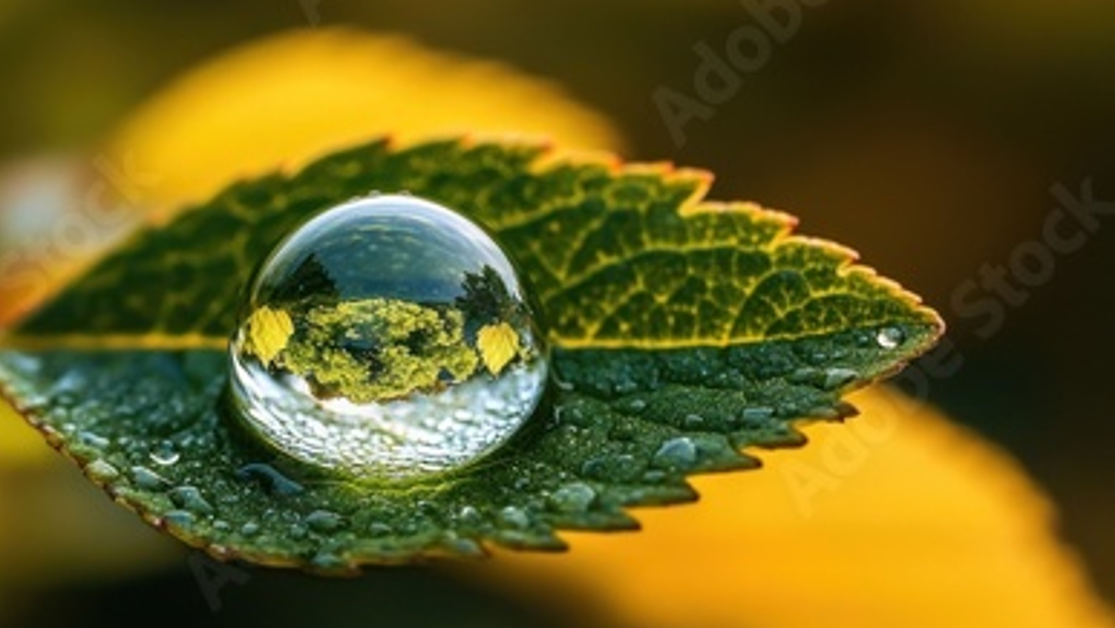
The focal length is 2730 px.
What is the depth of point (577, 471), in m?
0.064
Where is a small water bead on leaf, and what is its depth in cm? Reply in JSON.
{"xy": [387, 341], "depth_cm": 6.8}
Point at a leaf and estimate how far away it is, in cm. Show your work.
Position in the image: (603, 289)
Opposite edges: (7, 393), (932, 315)
Apparent span = sqrt((932 - 7)^2 + (393 - 315)^2) = 928 px
Physical span ≈ 2.3 cm
Depth = focal length * physical span / apparent span = 2730 * 2.3 / 928 = 6.8 cm
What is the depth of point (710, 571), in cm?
9.0
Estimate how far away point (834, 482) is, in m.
0.091
